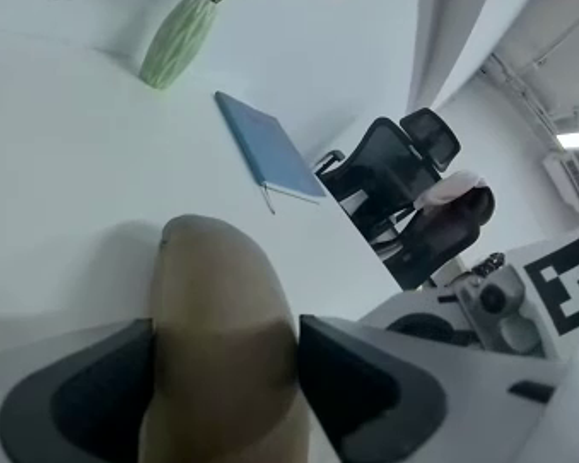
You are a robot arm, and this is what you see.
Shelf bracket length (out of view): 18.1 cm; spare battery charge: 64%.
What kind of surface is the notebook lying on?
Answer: A smooth white tabletop
How far away does the vase located at (x=178, y=43) sit from the point where this was shot in meters? A rough figure will do.
Answer: 0.22 m, roughly.
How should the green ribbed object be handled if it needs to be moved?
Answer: Grip it gently around the middle and keep it upright, as it may be fragile.
Say the depth of pixel (x=98, y=89). Report lengths in meters. A rough figure will do.
Answer: Depth: 0.18 m.
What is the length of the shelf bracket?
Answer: 18.1 cm
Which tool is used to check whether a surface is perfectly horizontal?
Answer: A spirit level
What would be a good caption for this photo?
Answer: A gripper holds a rounded tan object over a white table, with office chairs in the background.
The point located at (x=212, y=291) from pixel (x=279, y=327), distance in meters? A rough figure will do.
Answer: Around 0.03 m, point to point.
